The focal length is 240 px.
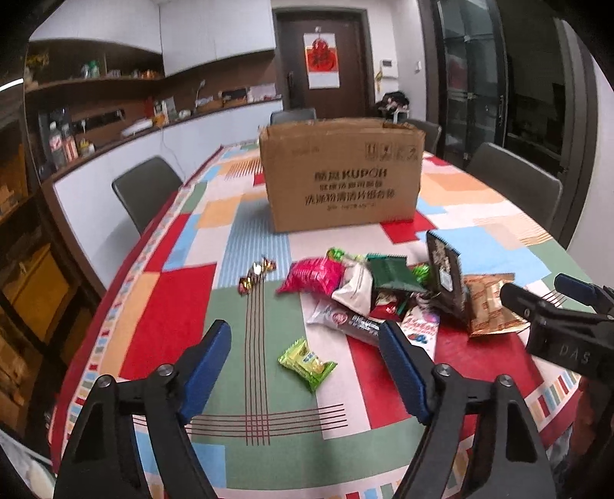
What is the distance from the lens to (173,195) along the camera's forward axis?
56.3cm

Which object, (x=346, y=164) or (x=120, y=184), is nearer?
(x=346, y=164)

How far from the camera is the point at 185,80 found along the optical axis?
1.562 meters

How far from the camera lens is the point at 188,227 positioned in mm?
416

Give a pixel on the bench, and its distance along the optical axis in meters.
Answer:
[180, 292], 0.278 meters

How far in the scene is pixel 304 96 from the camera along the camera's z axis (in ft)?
6.662

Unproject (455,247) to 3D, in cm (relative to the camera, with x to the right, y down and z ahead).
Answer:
(22.3, -2.0, 29.5)

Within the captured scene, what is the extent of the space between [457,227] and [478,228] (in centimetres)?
4.8

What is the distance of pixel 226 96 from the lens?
1726 millimetres

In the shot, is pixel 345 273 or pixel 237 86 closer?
pixel 345 273

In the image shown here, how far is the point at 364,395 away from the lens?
164mm

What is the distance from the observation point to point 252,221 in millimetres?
404

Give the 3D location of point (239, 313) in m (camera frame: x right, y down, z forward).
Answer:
(-0.071, 0.057, 0.247)

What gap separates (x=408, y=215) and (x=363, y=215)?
3.14 inches

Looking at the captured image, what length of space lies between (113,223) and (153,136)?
0.717 metres

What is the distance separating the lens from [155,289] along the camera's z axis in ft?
0.932

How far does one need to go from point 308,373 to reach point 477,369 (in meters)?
0.159

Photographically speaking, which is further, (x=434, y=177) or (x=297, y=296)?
(x=434, y=177)
